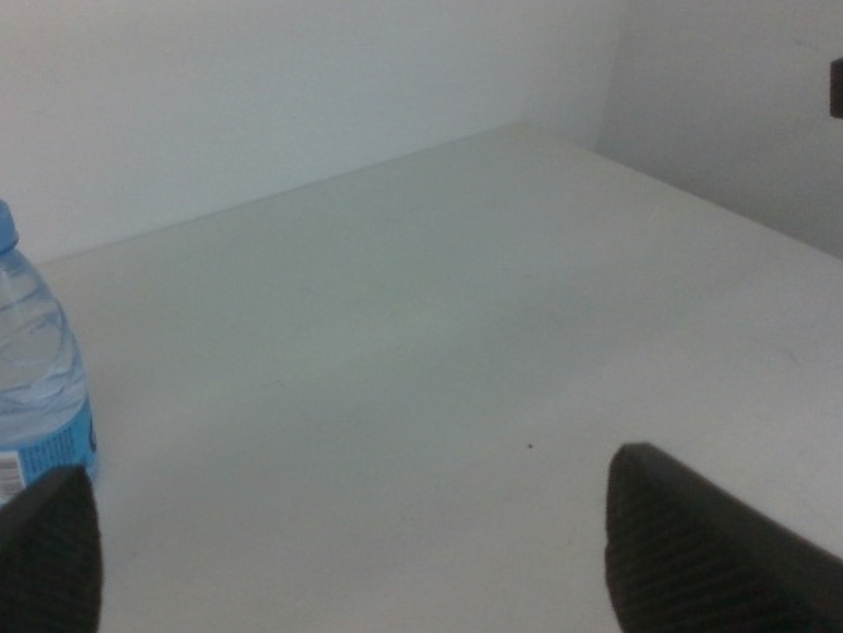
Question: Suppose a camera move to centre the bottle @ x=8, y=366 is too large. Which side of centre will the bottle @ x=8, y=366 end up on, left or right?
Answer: Right.

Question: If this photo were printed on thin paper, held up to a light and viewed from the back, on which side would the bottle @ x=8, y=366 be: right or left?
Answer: Right.

